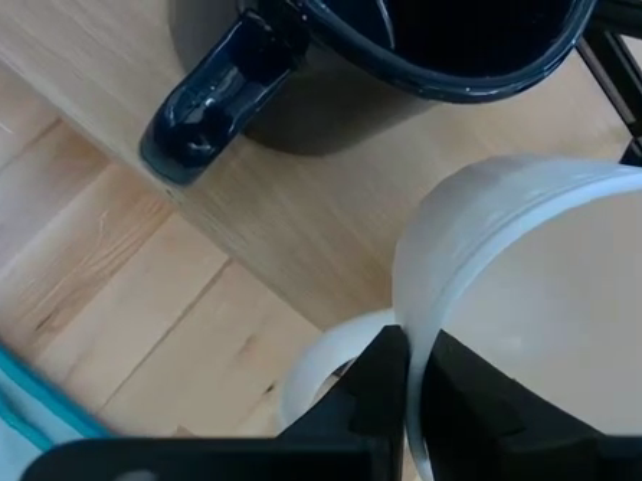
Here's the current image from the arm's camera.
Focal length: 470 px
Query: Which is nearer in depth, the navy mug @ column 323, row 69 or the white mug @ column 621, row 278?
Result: The navy mug
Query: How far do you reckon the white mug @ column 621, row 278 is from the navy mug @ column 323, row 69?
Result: Approximately 9.6 cm
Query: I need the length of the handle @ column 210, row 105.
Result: Approximately 4.0 cm
